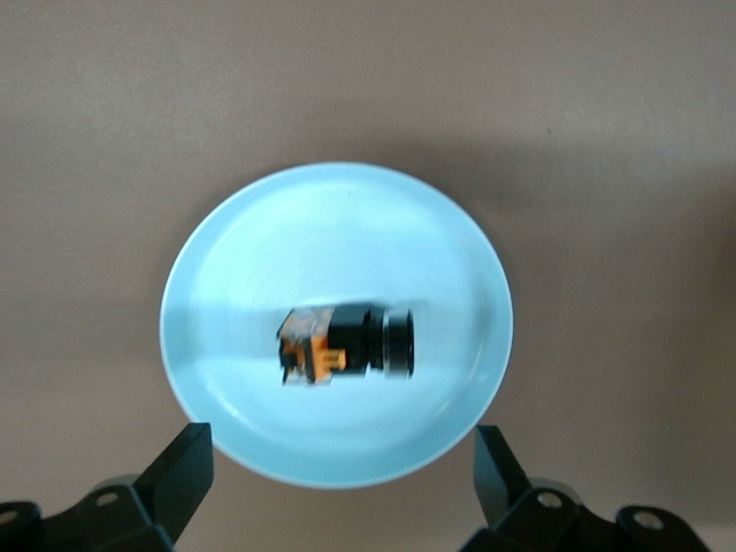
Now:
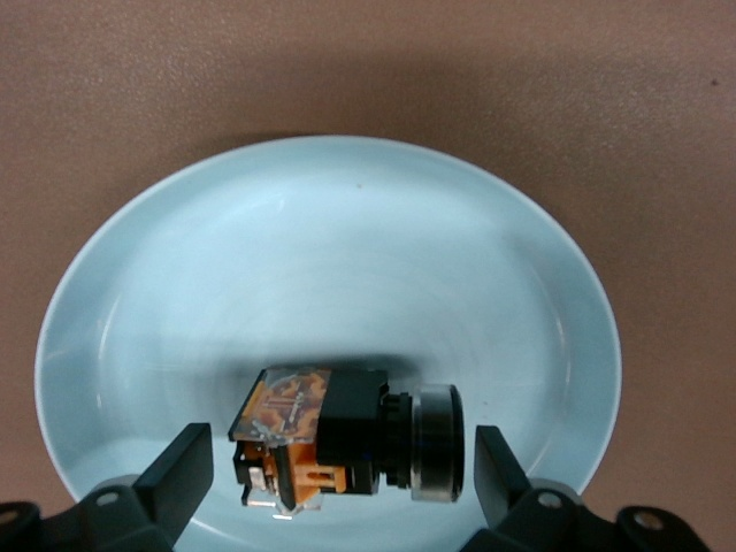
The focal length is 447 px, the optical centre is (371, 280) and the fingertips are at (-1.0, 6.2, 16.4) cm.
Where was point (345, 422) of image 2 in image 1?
[344, 328]
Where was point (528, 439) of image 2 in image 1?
[465, 355]
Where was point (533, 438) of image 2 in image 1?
[468, 353]
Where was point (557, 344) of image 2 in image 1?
[476, 292]
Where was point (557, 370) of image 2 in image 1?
[477, 308]
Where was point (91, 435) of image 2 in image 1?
[185, 352]
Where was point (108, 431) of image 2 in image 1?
[194, 352]
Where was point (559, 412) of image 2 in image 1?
[482, 334]
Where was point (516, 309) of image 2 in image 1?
[450, 270]
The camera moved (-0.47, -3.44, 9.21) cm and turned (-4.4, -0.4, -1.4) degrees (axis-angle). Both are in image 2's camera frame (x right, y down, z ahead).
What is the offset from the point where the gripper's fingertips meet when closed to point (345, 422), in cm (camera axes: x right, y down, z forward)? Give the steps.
Same point in image 1: (344, 328)
Lens distortion: small
With the camera's turn undone = (344, 328) rotated by (4.4, 0.4, 1.4) degrees = (347, 293)
Shift in y = 293 - 422 = -129 px
Pixels from centre = 293 - 280 = 13 px
Depth = (focal length × move down - pixels from centre × move ahead) / shift = (447 × (-3.44) - 13 × 9.21) / (-129) = (-1537.68 - 119.73) / (-129) = -1657.41 / (-129) = 12.8 cm
Right of the camera = (x - centre x) × depth / focal length = (345 - 371) × 12.8 / 447 = -0.7 cm
Down from the camera = (y - centre y) × depth / focal length = (422 - 280) × 12.8 / 447 = 4.1 cm
From the fingertips = (right, down, depth) - fingertips = (-0.7, 4.1, 12.8) - (-1.0, 6.2, 16.4) = (0.3, -2.1, -3.6) cm
Between the fingers? no
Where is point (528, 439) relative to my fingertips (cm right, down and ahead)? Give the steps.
Same point in image 1: (465, 355)
Lens distortion: small
With the camera's turn undone = (465, 355) rotated by (4.4, 0.4, 1.4) degrees = (466, 322)
Shift in y = 322 - 439 = -117 px
Pixels from centre = 322 - 280 = 42 px
Depth = (focal length × move down - pixels from centre × move ahead) / shift = (447 × (-3.44) - 42 × 9.21) / (-117) = (-1537.68 - 386.82) / (-117) = -1924.5 / (-117) = 16.4 cm
Right of the camera = (x - centre x) × depth / focal length = (528 - 371) × 16.4 / 447 = 5.8 cm
Down from the camera = (y - centre y) × depth / focal length = (439 - 280) × 16.4 / 447 = 5.8 cm
From the fingertips = (right, down, depth) - fingertips = (5.8, 5.8, 16.4) - (-1.0, 6.2, 16.4) = (6.8, -0.4, 0.0) cm
Between the fingers? no
